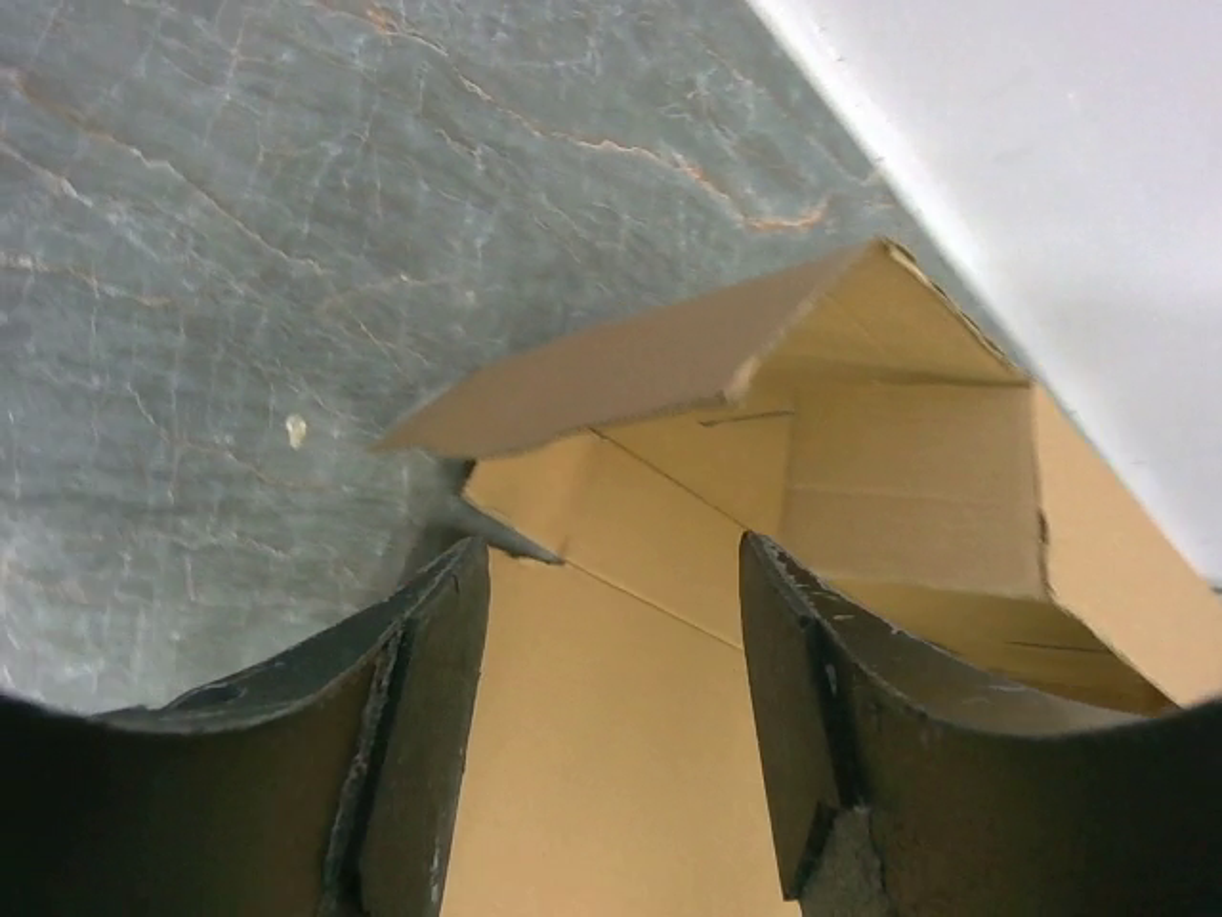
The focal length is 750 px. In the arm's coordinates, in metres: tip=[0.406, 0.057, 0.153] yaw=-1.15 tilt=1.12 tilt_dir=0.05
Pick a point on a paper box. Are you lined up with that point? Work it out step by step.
Paper box: at (821, 405)
Spot straight below the gripper: (371, 559)
Error right in the picture ≈ 0.100 m
Error up in the picture ≈ 0.046 m
Picture right, in the arm's axes = (cos(yaw), sin(yaw)) = (cos(-1.15), sin(-1.15)) = (0.408, -0.913)
Picture up, in the arm's axes = (-sin(yaw), cos(yaw)) = (0.913, 0.408)
Move = error right * picture right + error up * picture up = 0.100 * (0.408, -0.913) + 0.046 * (0.913, 0.408) = (0.083, -0.073) m
Target = tip + move = (0.406, 0.057) + (0.083, -0.073) = (0.489, -0.016) m
Distance to move = sqrt(0.083^2 + (-0.073)^2) = 0.111 m
Lined up (within 0.02 m)? 0.111 >= 0.02, so no
